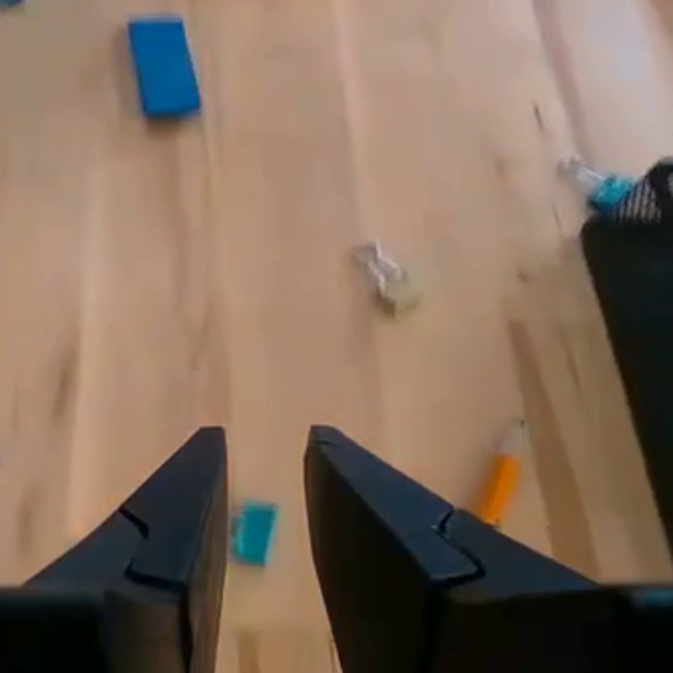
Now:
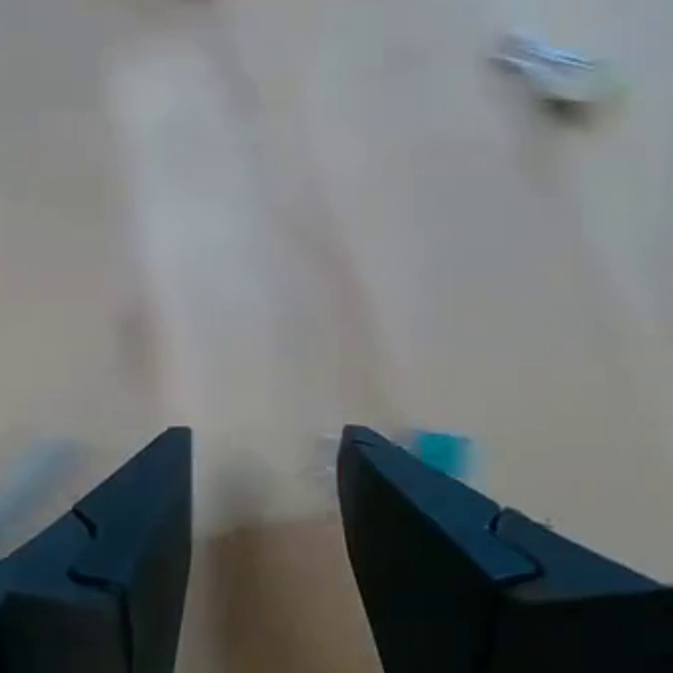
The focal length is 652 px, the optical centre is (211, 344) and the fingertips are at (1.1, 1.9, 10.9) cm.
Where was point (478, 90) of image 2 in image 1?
[337, 273]
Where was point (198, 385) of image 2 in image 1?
[103, 437]
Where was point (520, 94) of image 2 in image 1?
[363, 285]
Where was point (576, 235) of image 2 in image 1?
[373, 391]
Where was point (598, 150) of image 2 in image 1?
[400, 338]
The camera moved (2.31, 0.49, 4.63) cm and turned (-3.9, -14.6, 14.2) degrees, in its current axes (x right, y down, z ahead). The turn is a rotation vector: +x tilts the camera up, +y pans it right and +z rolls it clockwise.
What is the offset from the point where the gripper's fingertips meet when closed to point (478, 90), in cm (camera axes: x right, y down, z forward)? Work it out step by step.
Match in image 1: (337, 273)
Lens distortion: small
Corrected for the turn = (337, 273) rotated by (3.9, 14.6, -14.2) degrees = (493, 166)
Disparity in y = 166 - 90 = 76 px
Pixels from centre = 166 - 344 = -178 px
Depth = (focal length · move down - pixels from centre · move ahead) / disparity = (652 · 0.49 - (-178) · 4.63) / 76 = (319.48 - (-824.14)) / 76 = 1143.62 / 76 = 15.0 cm
Right of the camera = (x - centre x) · depth / focal length = (478 - 211) · 15.0 / 652 = 6.1 cm
Down from the camera = (y - centre y) · depth / focal length = (90 - 344) · 15.0 / 652 = -5.8 cm
Offset = (right, down, depth) - fingertips = (6.1, -5.8, 15.0) - (1.1, 1.9, 10.9) = (5.0, -7.7, 4.1) cm
Between the fingers? no
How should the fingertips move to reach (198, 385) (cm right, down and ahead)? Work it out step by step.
Match in image 1: (103, 437)
Lens distortion: small
Corrected for the turn = (103, 437) rotated by (3.9, 14.6, -14.2) degrees = (289, 395)
Disparity in x = 289 - 198 = 91 px
Pixels from centre = 289 - 211 = 78 px
Depth = (focal length · move right - pixels from centre · move ahead) / disparity = (652 · 2.31 - 78 · 4.63) / 91 = (1506.12 - 361.14) / 91 = 1144.98 / 91 = 12.6 cm
Right of the camera = (x - centre x) · depth / focal length = (198 - 211) · 12.6 / 652 = -0.3 cm
Down from the camera = (y - centre y) · depth / focal length = (385 - 344) · 12.6 / 652 = 0.8 cm
Offset = (right, down, depth) - fingertips = (-0.3, 0.8, 12.6) - (1.1, 1.9, 10.9) = (-1.4, -1.1, 1.7) cm
Between the fingers? no
